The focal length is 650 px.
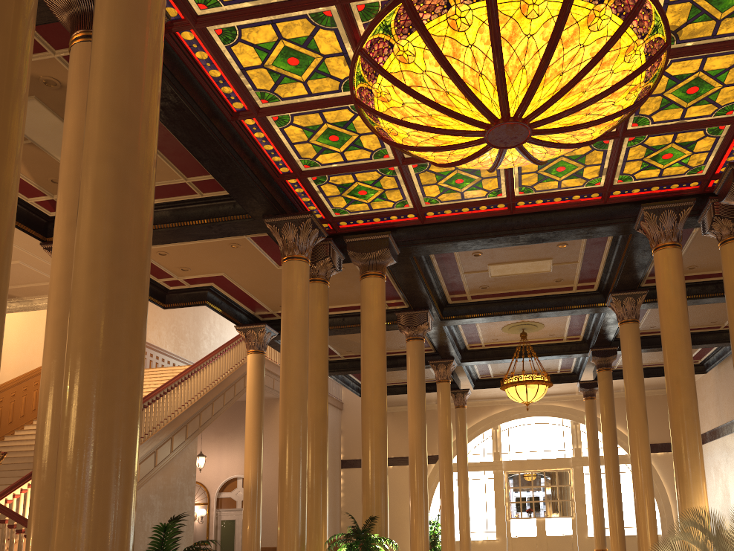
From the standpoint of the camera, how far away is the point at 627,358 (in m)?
11.1

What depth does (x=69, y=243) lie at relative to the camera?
441cm

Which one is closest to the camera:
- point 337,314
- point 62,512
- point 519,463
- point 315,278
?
point 62,512

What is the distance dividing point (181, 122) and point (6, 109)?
2.97 meters

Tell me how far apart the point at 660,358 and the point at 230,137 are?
1457 cm

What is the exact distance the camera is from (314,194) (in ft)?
28.5

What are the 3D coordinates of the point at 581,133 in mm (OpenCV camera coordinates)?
(2117, -1397, 6616)

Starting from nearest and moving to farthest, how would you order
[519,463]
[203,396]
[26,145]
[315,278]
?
1. [26,145]
2. [315,278]
3. [203,396]
4. [519,463]

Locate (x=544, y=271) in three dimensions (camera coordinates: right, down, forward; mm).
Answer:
(3100, -89, 11293)

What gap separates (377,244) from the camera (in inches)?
358

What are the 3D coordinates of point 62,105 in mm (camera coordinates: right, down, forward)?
(-3024, -1629, 7116)

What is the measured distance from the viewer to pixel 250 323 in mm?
13578

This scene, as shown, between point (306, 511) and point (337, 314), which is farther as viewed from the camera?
point (337, 314)

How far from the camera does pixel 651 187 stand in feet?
27.5

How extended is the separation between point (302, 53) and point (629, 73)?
2.93 metres

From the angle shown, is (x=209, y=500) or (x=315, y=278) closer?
(x=315, y=278)

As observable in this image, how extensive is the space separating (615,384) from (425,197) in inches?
622

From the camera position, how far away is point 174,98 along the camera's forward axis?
6463mm

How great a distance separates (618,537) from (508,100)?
37.8 feet

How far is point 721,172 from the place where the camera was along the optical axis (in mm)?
8176

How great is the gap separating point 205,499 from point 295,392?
42.0ft

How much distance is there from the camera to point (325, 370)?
8.87m

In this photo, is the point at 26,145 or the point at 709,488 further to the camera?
the point at 709,488
